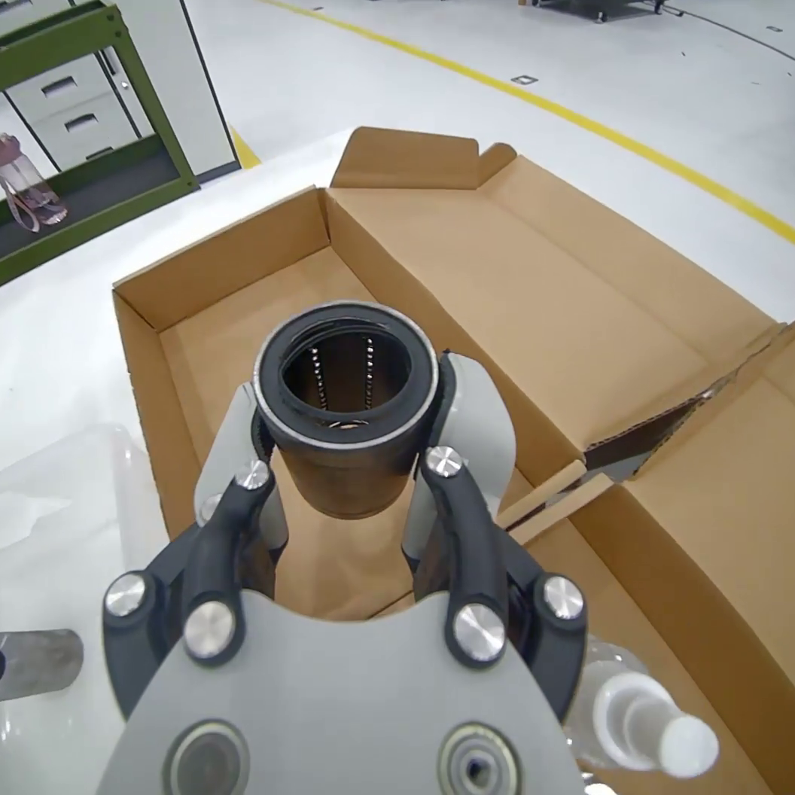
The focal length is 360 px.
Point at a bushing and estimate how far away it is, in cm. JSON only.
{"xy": [28, 665], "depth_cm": 19.1}
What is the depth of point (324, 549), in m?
0.240
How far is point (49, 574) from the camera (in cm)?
26.0
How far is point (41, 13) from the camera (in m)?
1.050
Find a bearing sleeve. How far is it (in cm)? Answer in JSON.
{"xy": [343, 451], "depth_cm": 9.4}
